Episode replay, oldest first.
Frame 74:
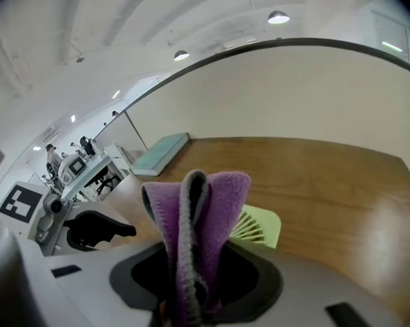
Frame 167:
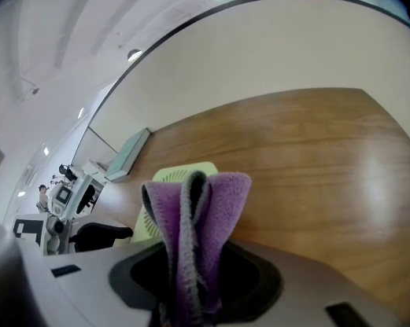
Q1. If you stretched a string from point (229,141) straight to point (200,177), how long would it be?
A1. 7.0 in

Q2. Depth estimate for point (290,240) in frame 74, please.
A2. 5.2 in

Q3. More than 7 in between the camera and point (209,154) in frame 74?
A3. yes

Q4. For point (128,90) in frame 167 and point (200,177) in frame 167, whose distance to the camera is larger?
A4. point (128,90) in frame 167

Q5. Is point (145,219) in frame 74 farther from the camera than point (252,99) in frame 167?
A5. no

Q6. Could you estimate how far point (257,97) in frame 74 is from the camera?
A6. 12.2 in

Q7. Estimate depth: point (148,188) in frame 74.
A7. 3.6 in

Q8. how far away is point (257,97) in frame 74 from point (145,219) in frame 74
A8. 17.4 in

